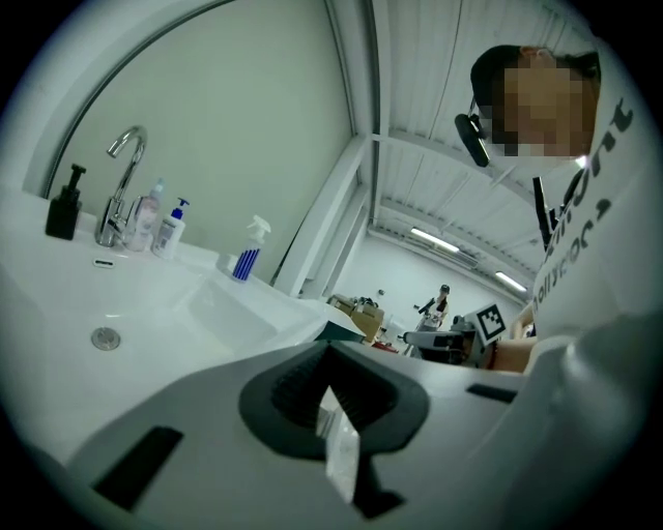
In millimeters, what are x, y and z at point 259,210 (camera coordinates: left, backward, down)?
(463, -948, -354)

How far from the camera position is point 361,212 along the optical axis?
132.59 inches

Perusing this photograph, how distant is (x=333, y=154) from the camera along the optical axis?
56.75 inches

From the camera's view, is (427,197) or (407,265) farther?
(407,265)

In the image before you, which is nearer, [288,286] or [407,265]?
[288,286]

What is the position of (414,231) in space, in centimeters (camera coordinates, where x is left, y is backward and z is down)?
(-196.0, -330.0, -76.1)

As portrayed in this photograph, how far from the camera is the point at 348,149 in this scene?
1.579m

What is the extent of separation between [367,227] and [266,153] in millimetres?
3591

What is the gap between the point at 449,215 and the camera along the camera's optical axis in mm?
2627

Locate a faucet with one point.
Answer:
[109,223]

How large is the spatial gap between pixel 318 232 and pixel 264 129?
0.970 metres

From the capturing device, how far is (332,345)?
97mm

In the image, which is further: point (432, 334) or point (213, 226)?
point (213, 226)

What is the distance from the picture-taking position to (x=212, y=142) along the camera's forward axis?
0.473 meters

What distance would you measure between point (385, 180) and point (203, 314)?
126.06 inches

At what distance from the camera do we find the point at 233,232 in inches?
32.62

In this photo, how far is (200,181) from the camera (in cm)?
51.9

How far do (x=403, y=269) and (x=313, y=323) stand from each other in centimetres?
409.8
